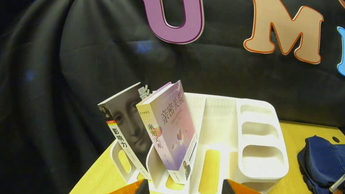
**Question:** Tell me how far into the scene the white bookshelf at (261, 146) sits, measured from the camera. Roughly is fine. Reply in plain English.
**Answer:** The depth is 225 mm.

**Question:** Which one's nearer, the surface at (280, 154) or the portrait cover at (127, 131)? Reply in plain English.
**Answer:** That's the surface at (280, 154).

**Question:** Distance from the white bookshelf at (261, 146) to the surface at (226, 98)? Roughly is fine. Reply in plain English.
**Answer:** Roughly 179 mm in a straight line.

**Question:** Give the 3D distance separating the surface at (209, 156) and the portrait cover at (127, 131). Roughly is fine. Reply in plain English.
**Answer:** Roughly 275 mm.

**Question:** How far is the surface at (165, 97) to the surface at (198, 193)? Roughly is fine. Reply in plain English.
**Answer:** ~267 mm

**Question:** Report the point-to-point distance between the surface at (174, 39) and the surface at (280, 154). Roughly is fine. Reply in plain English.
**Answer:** It's about 488 mm.

